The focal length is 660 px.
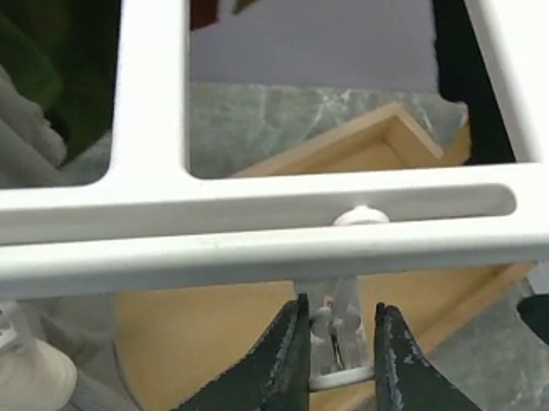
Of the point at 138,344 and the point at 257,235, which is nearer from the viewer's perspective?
the point at 257,235

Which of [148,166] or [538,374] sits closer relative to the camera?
[148,166]

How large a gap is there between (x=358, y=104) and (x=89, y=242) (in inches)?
26.85

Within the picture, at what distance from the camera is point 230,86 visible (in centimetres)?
75.7

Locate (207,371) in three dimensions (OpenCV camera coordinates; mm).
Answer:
(-56, 143, 572)

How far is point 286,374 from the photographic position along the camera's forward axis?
0.329ft

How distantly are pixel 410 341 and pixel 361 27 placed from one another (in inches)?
25.31

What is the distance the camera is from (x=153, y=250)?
0.393 feet

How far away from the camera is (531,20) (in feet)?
0.487

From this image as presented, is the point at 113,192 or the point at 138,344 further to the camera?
the point at 138,344

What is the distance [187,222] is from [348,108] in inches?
26.32

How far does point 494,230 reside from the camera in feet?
0.397

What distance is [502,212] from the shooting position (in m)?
0.130

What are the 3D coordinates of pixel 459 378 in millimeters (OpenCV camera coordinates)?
(179, 168, 614)

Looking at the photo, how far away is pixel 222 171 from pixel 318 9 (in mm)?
194

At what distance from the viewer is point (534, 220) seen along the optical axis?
4.80 inches

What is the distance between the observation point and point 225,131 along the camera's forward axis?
2.369 feet

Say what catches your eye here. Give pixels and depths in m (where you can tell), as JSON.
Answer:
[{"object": "white clip", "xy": [336, 341], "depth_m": 0.142}, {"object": "tilted hanger", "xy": [336, 378]}]
